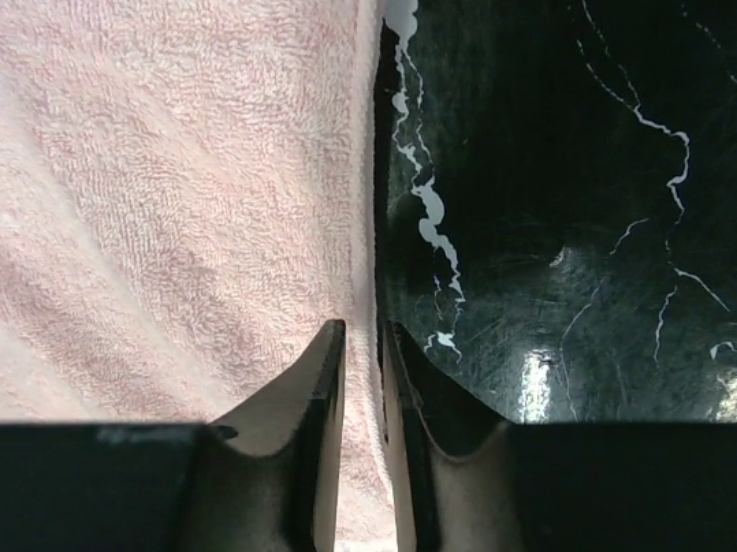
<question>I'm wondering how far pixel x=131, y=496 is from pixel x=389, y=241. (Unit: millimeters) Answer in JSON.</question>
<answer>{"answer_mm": 118}</answer>
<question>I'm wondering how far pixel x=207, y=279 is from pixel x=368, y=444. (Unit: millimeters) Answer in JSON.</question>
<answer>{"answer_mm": 81}</answer>
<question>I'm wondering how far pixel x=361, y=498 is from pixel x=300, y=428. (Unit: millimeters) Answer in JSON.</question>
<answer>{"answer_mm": 147}</answer>
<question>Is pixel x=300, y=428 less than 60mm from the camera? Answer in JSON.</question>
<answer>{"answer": false}</answer>
